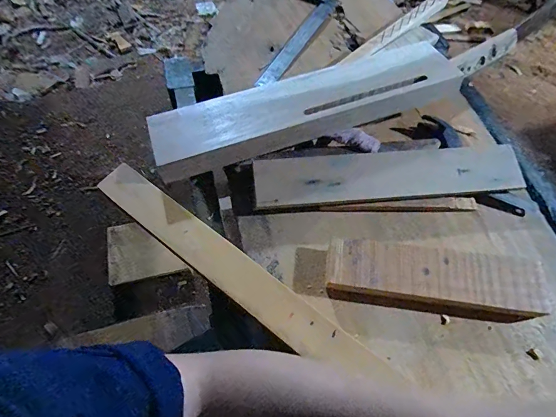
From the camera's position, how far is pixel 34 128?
1426mm

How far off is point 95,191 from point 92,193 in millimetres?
13

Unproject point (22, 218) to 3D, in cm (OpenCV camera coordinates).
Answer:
(-86.6, 3.5, 122.7)

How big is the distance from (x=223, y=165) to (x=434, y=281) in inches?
11.90

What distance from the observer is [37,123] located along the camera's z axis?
1426 mm

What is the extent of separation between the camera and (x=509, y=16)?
1872mm

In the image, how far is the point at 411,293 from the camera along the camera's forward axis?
41.4 centimetres

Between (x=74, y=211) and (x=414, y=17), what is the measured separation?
1.207 m

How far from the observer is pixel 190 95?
24.31 inches

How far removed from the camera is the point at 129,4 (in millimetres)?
1850

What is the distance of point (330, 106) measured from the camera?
19.99 inches

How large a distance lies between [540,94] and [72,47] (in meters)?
2.175

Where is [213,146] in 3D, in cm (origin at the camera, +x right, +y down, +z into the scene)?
(-8.4, -8.2, 47.1)

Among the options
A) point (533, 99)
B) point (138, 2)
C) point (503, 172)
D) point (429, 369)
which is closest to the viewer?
point (429, 369)

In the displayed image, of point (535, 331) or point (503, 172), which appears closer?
point (535, 331)

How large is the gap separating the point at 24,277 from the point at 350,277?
1.147 meters

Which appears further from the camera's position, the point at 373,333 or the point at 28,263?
the point at 28,263

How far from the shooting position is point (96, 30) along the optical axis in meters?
1.825

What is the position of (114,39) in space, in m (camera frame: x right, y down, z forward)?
(-0.772, -0.800, 1.700)

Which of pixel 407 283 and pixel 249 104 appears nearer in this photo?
pixel 407 283

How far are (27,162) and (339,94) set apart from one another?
128.0 cm

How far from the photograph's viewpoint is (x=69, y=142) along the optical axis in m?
1.378

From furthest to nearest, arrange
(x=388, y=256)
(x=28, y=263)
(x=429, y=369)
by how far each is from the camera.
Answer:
(x=28, y=263) > (x=388, y=256) > (x=429, y=369)
